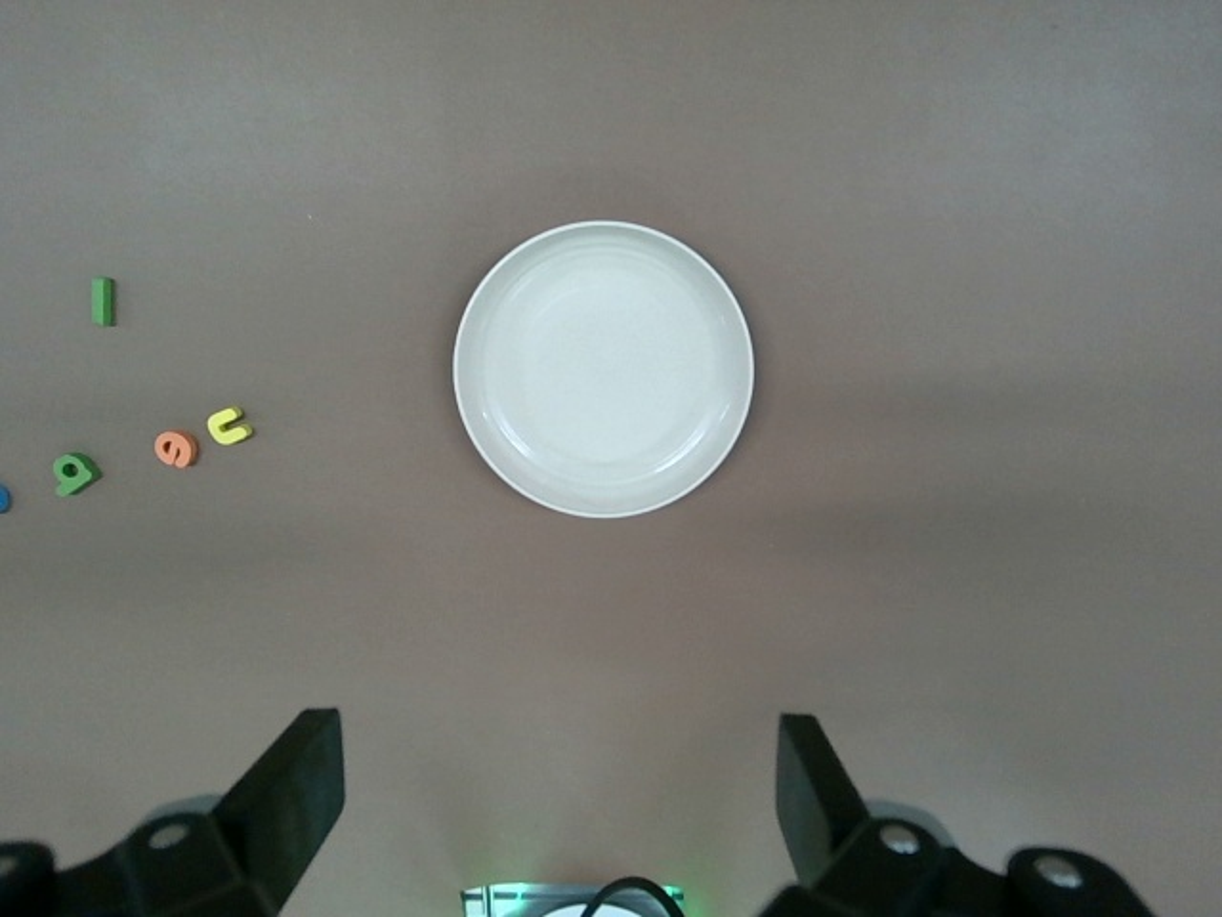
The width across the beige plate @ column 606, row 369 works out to 20.0 centimeters.
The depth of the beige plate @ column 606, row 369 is 50.8 centimeters.
